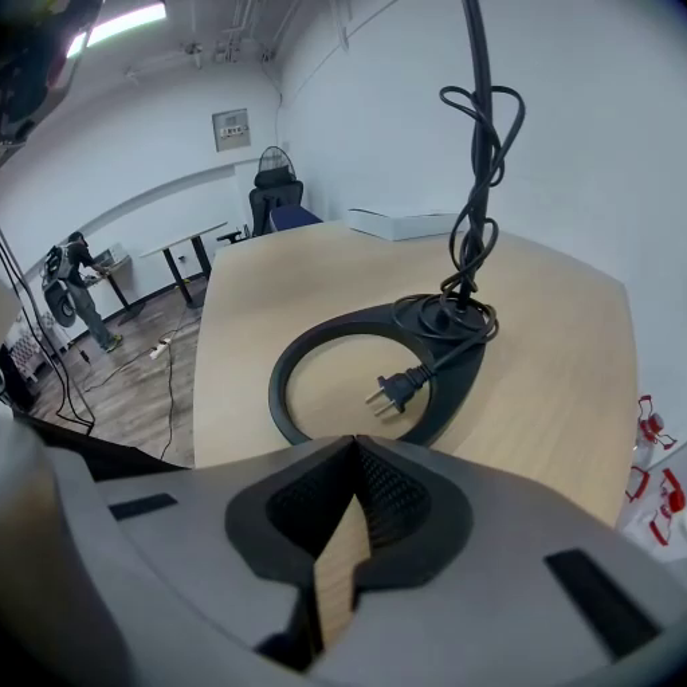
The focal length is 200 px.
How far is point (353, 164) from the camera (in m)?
1.244
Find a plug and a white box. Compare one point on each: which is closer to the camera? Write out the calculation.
Plug: pixel (399, 387), depth ≈ 13.6 cm
White box: pixel (387, 226), depth ≈ 47.4 cm
Depths: 13.6 < 47.4
Closer to the camera: plug
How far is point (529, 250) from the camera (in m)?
0.471
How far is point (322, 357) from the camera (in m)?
0.186
